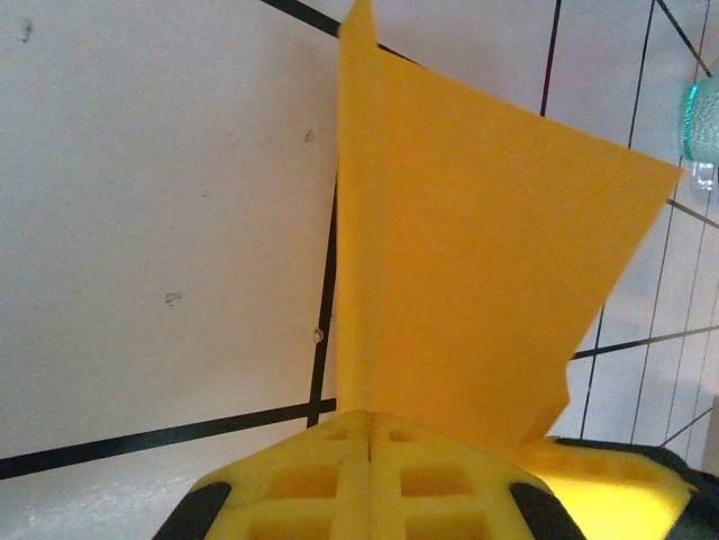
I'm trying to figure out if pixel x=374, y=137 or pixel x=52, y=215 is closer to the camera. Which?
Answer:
Pixel x=52, y=215.
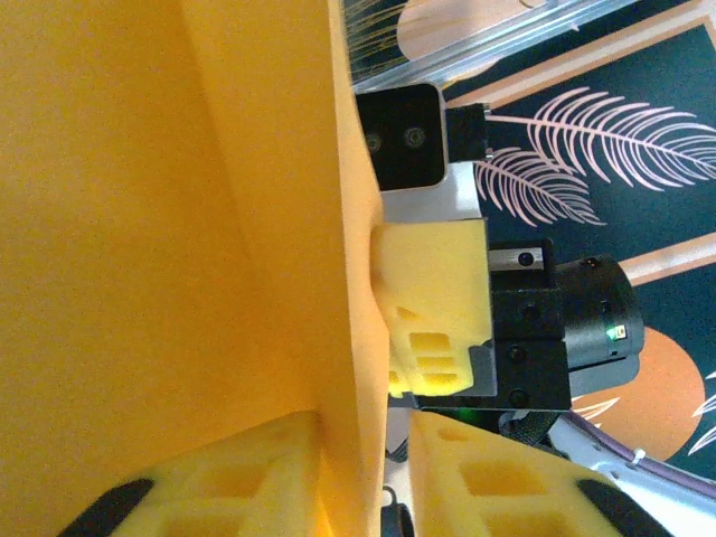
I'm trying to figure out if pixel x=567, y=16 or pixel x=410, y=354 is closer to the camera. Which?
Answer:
Pixel x=410, y=354.
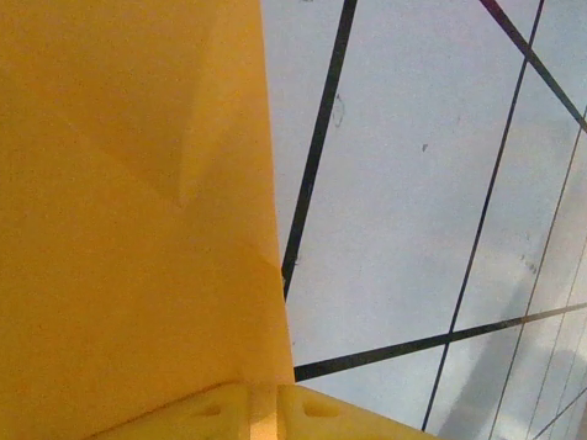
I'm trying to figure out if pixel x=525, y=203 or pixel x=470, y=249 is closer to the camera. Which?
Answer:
Pixel x=470, y=249.
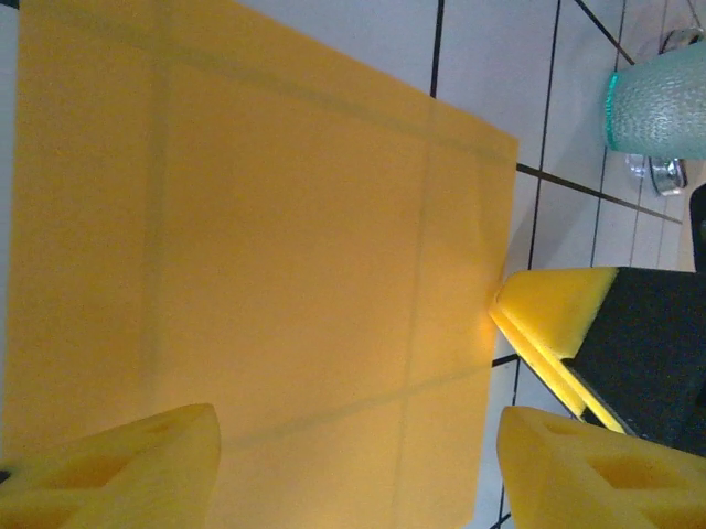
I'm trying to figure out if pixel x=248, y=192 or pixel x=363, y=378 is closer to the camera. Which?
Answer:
Pixel x=248, y=192.
